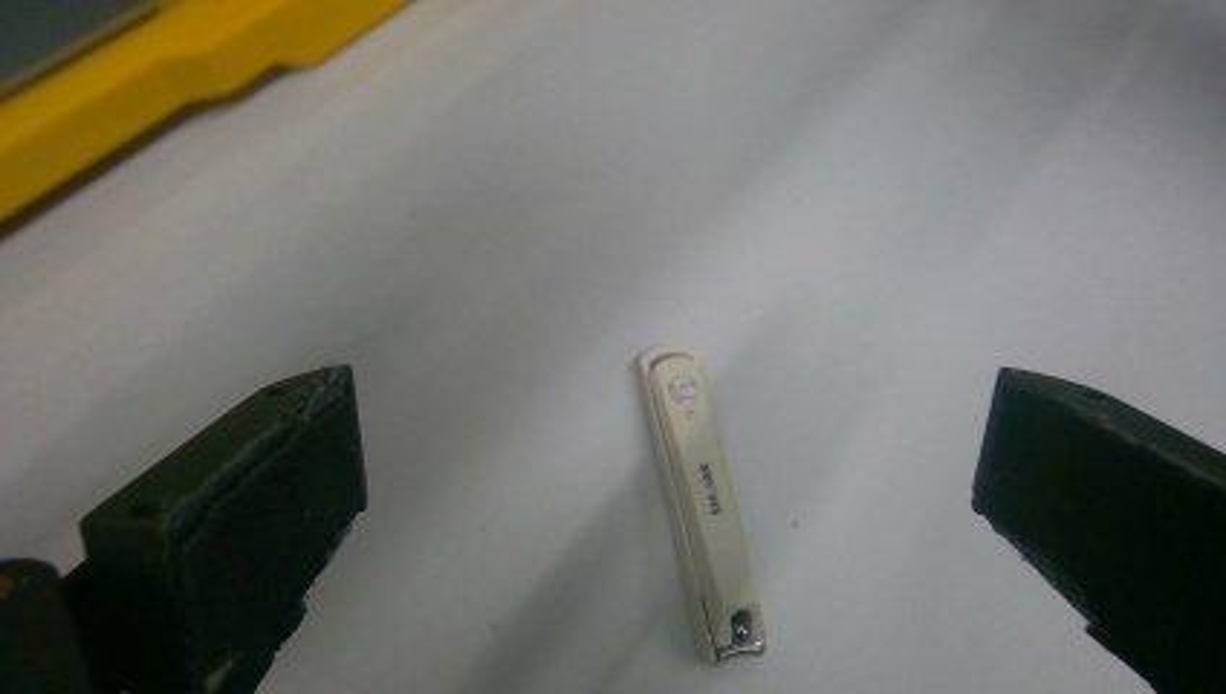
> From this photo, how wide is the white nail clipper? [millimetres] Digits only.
16
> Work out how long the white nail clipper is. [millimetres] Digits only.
72
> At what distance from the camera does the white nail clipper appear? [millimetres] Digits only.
133
